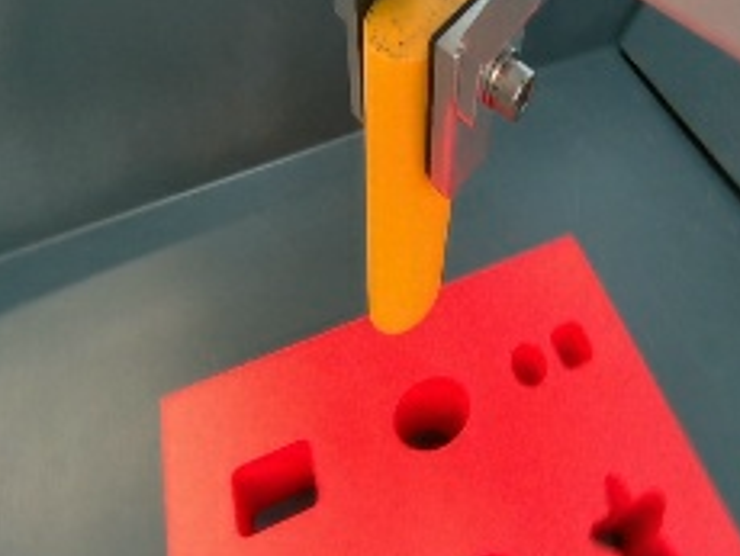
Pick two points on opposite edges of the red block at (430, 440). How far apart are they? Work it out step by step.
True size ≈ 23.8 cm
Edge pixels: (165, 440), (683, 440)
Apparent size = 683 - 165 = 518 px
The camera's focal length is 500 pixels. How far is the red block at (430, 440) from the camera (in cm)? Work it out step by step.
Distance from the camera = focal length × true size / apparent size = 500 × 23.8 / 518 = 23.0 cm
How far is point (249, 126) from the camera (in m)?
0.361
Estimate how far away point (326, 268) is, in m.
0.333
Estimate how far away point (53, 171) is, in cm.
32.2
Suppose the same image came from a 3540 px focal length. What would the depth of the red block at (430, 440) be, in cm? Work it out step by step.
Distance from the camera = focal length × true size / apparent size = 3540 × 23.8 / 518 = 162.6 cm
